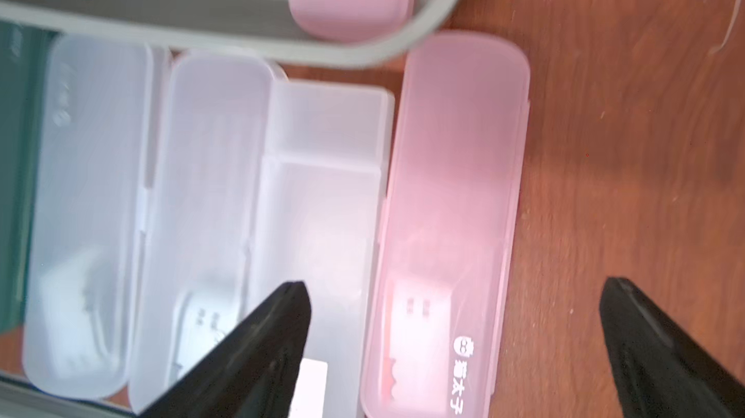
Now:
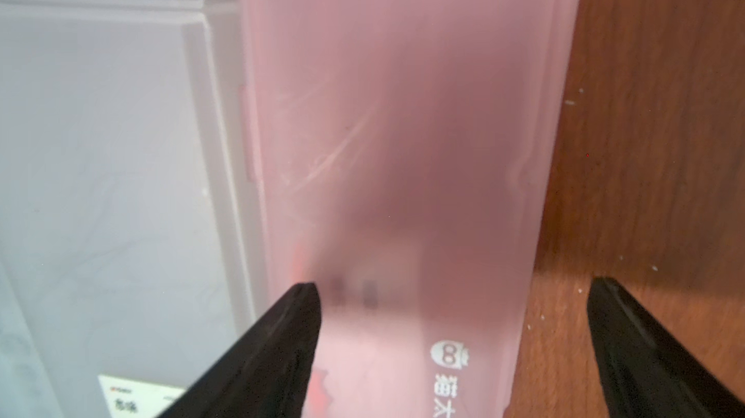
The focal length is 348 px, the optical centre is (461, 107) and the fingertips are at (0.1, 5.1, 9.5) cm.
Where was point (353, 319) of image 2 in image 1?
[415, 327]
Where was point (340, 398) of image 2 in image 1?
[399, 380]
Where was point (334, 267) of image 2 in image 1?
[410, 292]
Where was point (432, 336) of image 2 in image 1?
[455, 333]
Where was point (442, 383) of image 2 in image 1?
[458, 367]
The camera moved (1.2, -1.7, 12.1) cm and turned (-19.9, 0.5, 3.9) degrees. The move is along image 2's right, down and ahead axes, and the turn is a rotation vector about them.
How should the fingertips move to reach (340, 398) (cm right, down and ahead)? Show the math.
In image 1: (399, 380)
Lens distortion: small
With the camera's turn undone = (399, 380) rotated by (19.9, -0.5, -3.9) degrees = (419, 225)
Parallax in y = 225 - 398 = -173 px
Pixels from centre = 225 - 107 = 118 px
Depth = (focal length * move down - pixels from centre * move ahead) / parallax = (348 * (-1.7) - 118 * 12.1) / (-173) = (-591.6 - 1427.8) / (-173) = -2019.4 / (-173) = 11.7 cm
Right of the camera: about -4.1 cm
Down from the camera: about 9.2 cm
From the fingertips = (right, down, depth) - fingertips = (-4.1, 9.2, 11.7) - (0.1, 5.1, 9.5) = (-4.2, 4.1, 2.2) cm
Between the fingers? no
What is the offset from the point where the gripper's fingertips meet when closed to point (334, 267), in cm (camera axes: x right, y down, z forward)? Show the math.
In image 1: (410, 292)
Lens distortion: small, but non-square pixels can throw off triangulation
Depth by eye: about 10.0 cm
Right of the camera: about -3.6 cm
Down from the camera: about 4.3 cm
From the fingertips = (right, down, depth) - fingertips = (-3.6, 4.3, 10.0) - (0.1, 5.1, 9.5) = (-3.7, -0.8, 0.5) cm
Between the fingers? maybe
